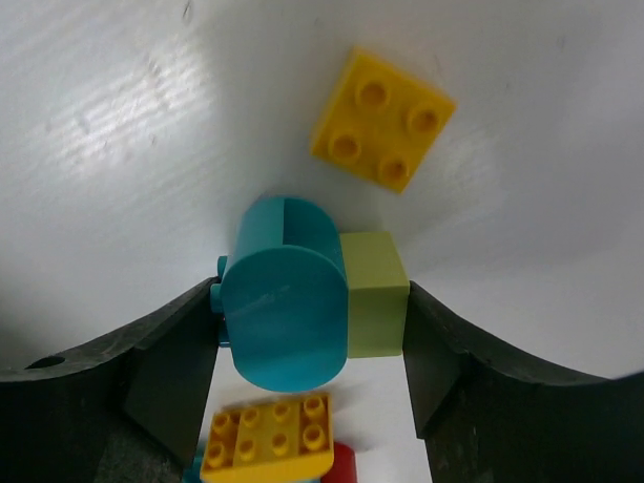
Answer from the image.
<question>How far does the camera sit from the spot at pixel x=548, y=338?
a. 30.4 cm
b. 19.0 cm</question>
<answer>b. 19.0 cm</answer>
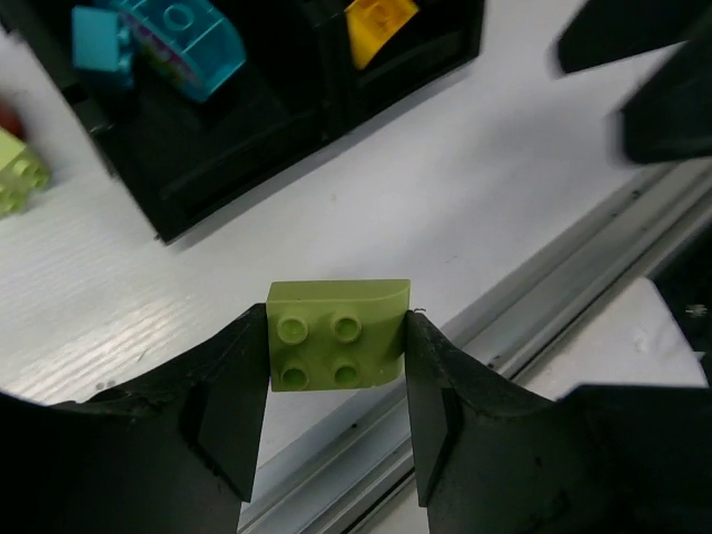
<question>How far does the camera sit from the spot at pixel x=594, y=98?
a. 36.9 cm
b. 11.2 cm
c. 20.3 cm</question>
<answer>a. 36.9 cm</answer>
